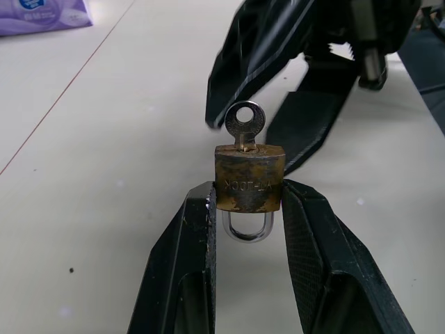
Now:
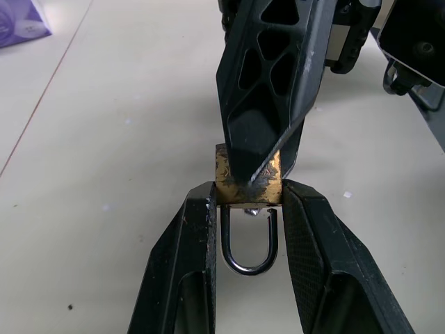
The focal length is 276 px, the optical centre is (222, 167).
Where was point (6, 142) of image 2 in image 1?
[36, 114]
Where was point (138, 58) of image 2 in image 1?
[169, 54]
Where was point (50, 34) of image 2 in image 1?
[91, 25]
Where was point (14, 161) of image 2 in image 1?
[40, 132]
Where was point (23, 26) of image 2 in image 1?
[69, 15]
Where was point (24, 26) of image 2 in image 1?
[69, 15]
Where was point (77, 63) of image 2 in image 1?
[112, 52]
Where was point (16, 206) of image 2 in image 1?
[35, 172]
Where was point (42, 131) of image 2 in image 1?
[70, 108]
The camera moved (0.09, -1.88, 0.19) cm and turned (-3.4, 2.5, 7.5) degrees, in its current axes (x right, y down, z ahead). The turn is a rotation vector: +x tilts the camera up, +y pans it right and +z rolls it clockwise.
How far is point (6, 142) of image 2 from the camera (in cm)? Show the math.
Same point in image 1: (36, 114)
Lens distortion: too large to triangulate
Depth ~ 24.9 cm
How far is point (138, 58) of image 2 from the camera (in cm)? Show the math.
Same point in image 1: (169, 54)
Lens distortion: small
Without the rotation = (169, 54) rotated by (3.4, -2.5, -7.5) degrees = (139, 42)
Parallax in y = 42 - 58 = -16 px
Pixels from centre = 42 - 167 = -125 px
Depth = (focal length * move down - pixels from centre * move ahead) / parallax = (276 * (-1.88) - (-125) * 0.19) / (-16) = (-518.88 - (-23.75)) / (-16) = -495.13 / (-16) = 30.9 cm
